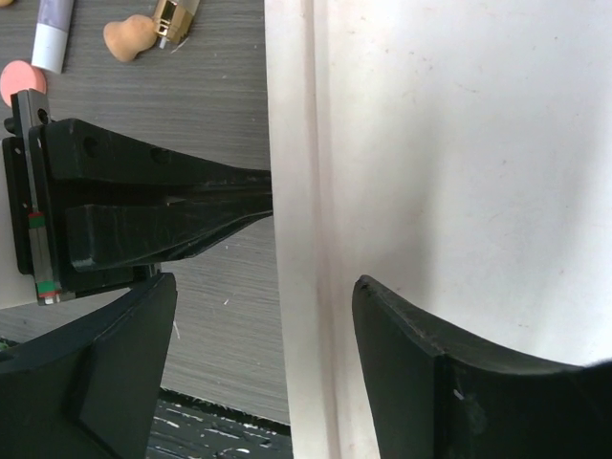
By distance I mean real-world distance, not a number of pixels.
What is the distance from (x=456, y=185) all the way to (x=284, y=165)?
5.9cm

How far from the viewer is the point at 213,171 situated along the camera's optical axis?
0.192 m

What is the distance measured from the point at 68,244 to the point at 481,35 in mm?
156

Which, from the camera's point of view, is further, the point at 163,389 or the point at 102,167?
the point at 163,389

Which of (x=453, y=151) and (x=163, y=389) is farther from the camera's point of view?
(x=163, y=389)

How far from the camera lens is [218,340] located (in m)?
0.434

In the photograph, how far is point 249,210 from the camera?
203 millimetres

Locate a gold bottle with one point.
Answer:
[177, 11]

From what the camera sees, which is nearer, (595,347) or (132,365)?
(132,365)

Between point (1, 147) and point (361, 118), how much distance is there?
131 mm

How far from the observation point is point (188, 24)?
40.4 centimetres

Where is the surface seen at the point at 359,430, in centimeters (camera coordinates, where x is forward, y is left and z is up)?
(15.6, -2.0, -7.6)

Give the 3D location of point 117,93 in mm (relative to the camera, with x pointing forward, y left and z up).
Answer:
(439, 208, 150)

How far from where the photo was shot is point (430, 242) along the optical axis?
0.485ft

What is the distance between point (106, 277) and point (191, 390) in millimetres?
327

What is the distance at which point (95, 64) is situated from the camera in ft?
1.450

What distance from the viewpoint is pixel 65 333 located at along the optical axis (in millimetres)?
85

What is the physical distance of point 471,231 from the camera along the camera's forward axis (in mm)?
145

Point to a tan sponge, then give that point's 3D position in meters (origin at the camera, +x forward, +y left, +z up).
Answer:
(129,36), at (0.398, 0.176, 0.192)
